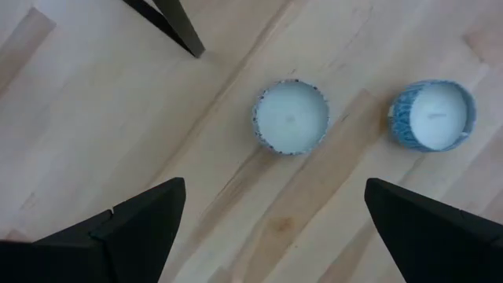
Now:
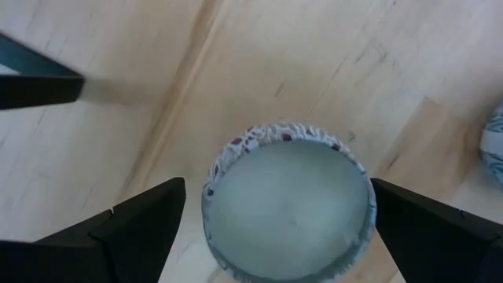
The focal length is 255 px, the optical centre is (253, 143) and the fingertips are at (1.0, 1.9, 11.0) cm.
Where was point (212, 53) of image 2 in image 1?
[267, 46]
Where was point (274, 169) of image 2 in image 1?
[288, 96]
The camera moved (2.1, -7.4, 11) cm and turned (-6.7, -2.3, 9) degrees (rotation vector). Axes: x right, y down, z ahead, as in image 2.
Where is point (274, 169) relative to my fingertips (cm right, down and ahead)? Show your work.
In image 1: (288, 96)
Lens distortion: small
With the camera's turn undone = (288, 96) rotated by (6.7, 2.3, -9) degrees = (289, 58)
Shift in y = 58 − 169 = -111 px
Pixels from centre = 58 − 143 = -85 px
Depth = (focal length × move down − pixels from centre × move ahead) ÷ shift = (255 × (-7.4) − (-85) × 11) ÷ (-111) = (-1887 − (-935)) ÷ (-111) = -952 ÷ (-111) = 8.6 cm
Right of the camera = (x − centre x) × depth ÷ focal length = (274 − 253) × 8.6 ÷ 255 = 0.7 cm
Down from the camera = (y − centre y) × depth ÷ focal length = (169 − 143) × 8.6 ÷ 255 = 0.9 cm
From the fingertips = (right, down, depth) − fingertips = (0.7, 0.9, 8.6) − (1.0, 1.9, 11.0) = (-0.3, -1.0, -2.4) cm
Between the fingers? maybe
